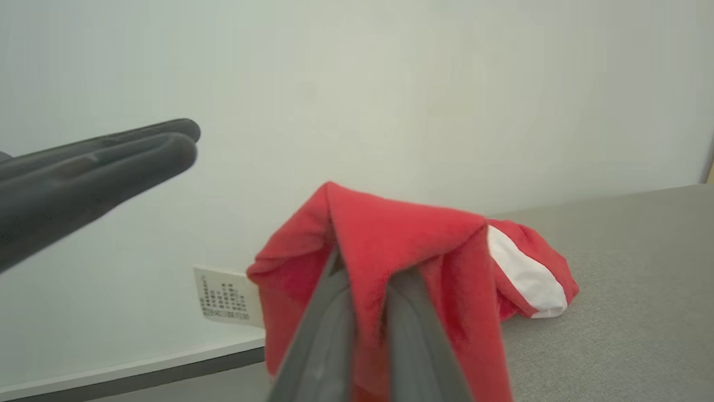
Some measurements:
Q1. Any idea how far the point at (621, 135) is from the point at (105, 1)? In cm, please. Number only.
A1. 99

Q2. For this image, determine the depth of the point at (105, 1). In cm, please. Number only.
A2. 48

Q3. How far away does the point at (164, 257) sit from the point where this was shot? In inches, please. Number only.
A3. 24

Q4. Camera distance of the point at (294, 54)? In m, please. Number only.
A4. 0.55

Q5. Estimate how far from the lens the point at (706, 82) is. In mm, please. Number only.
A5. 734

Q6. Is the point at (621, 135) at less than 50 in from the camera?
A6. yep

